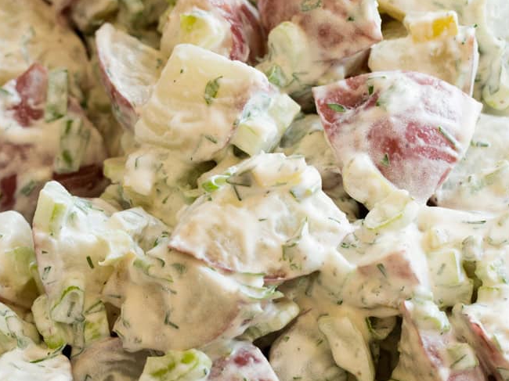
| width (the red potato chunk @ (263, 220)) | 2.6 centimeters |
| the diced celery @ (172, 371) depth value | 34.5 centimeters |
